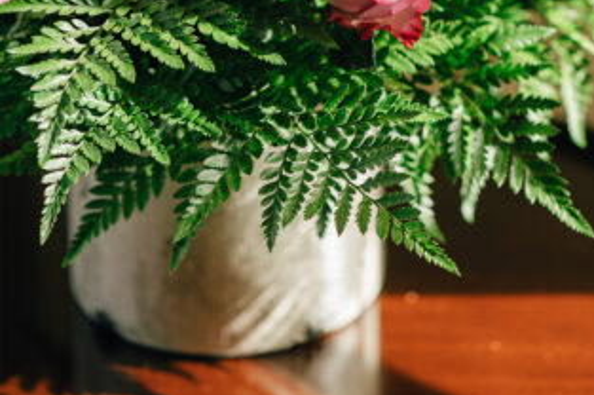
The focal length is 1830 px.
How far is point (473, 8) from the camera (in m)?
0.873
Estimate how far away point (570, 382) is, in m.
0.914
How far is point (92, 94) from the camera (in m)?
0.785
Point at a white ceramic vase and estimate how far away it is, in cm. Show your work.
Pixel: (221, 280)
Opposite edges: (73, 272), (380, 283)
Size in pixels = √((380 − 73)² + (283 − 272)²) = 307 px
Real size ≈ 15.1 cm
Depth = focal length × real size ÷ size in pixels = 1830 × 15.1 ÷ 307 = 90.0 cm
